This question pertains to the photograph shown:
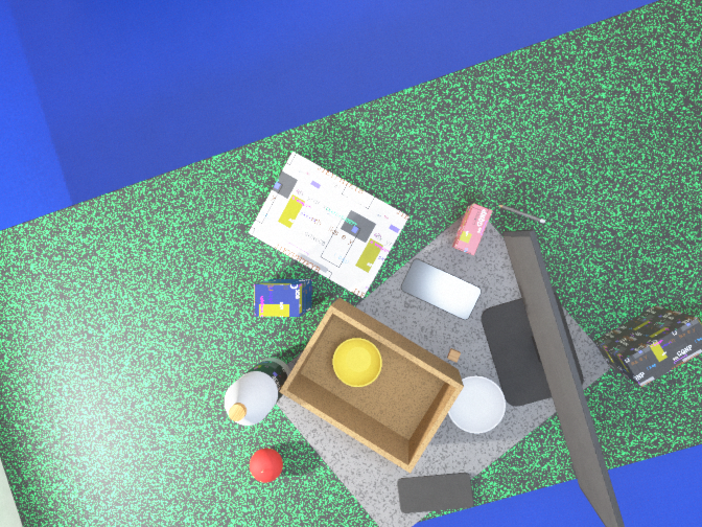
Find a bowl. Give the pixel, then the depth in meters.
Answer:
(478, 406), 1.494 meters

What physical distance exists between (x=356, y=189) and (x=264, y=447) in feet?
2.00

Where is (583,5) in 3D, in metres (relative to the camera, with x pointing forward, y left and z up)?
(2.213, -0.740, 0.820)

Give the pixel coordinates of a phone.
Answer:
(435, 493)

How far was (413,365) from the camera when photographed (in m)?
1.50

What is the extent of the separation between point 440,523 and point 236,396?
1333mm

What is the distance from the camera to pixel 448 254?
149.0 centimetres

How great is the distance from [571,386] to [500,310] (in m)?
0.41

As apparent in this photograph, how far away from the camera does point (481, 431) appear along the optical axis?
1467 mm

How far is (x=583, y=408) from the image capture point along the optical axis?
103.5 cm

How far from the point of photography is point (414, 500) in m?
1.51

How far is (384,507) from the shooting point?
152.5 cm

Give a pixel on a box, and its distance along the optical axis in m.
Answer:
[653, 344], 1.252 m

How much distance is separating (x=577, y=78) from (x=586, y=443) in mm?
763

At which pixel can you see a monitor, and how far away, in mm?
[557,364], 1154 mm

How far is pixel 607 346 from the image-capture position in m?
1.38

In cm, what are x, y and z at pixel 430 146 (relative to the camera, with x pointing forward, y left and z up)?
(148.4, -17.1, 25.0)

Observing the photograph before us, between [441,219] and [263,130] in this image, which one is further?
[263,130]

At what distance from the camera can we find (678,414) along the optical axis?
146.2 centimetres
